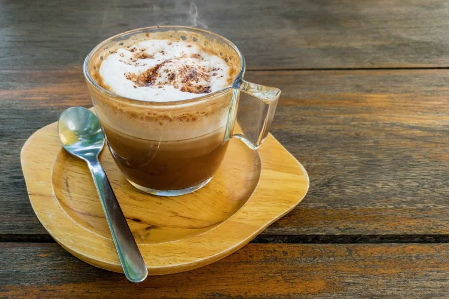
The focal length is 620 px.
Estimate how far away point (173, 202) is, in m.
0.345
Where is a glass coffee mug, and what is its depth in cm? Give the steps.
Pixel: (176, 123)
Edge pixels: (101, 124), (274, 109)
Size in the image = sqrt((274 - 101)**2 + (124 - 109)**2) = 174 px
Real size ~ 9.3 cm
Distance from the camera = focal length * real size / size in the image = 620 * 9.3 / 174 = 33.1 cm
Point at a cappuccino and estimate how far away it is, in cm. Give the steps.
Pixel: (163, 125)
Edge pixels: (163, 36), (168, 189)
Size in the image = sqrt((168 - 163)**2 + (189 - 36)**2) = 153 px
Real size ~ 8.3 cm
Distance from the camera = focal length * real size / size in the image = 620 * 8.3 / 153 = 33.6 cm
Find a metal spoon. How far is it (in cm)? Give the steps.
Pixel: (88, 150)
Edge pixels: (71, 108), (141, 280)
Size in the image = sqrt((141 - 71)**2 + (280 - 108)**2) = 186 px
Real size ~ 10.8 cm
Distance from the camera = focal length * real size / size in the image = 620 * 10.8 / 186 = 36.0 cm
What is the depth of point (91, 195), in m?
0.346
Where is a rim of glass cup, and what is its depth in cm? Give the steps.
Pixel: (174, 101)
Edge pixels: (82, 68), (244, 67)
Size in the image = sqrt((244 - 82)**2 + (68 - 67)**2) = 162 px
Real size ~ 8.3 cm
Distance from the camera = focal length * real size / size in the image = 620 * 8.3 / 162 = 31.8 cm
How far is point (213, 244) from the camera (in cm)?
30.4
